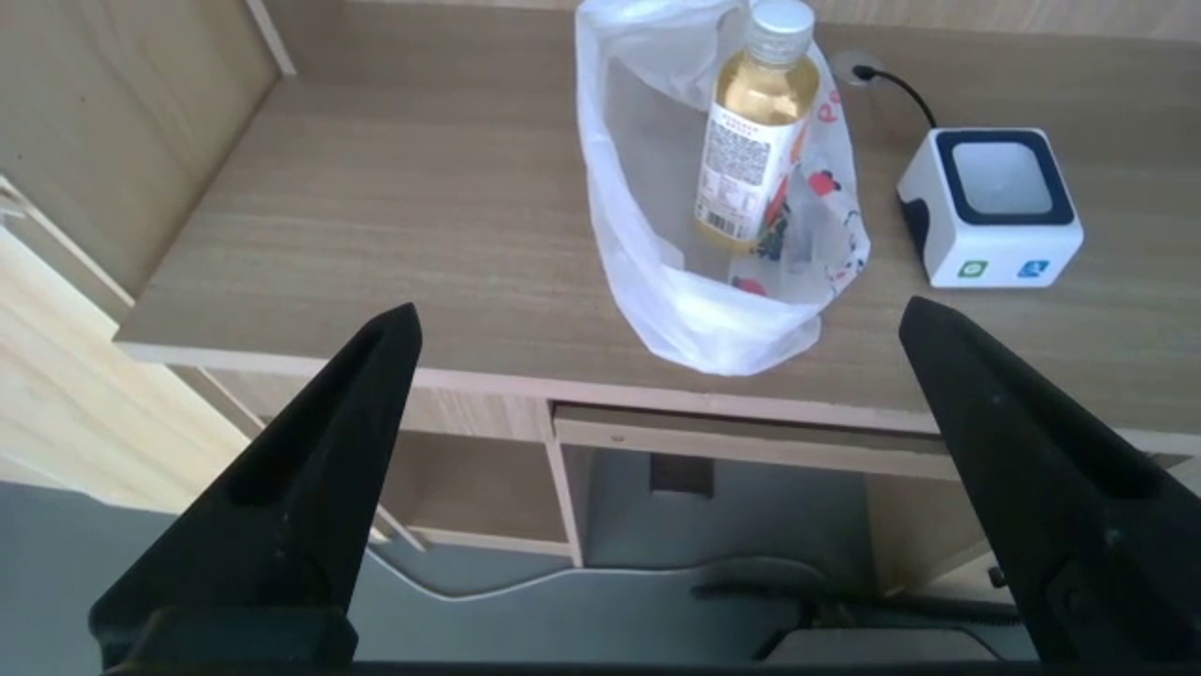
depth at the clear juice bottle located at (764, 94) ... 39.0cm.
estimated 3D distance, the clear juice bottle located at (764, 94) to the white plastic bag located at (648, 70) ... 21.5cm.
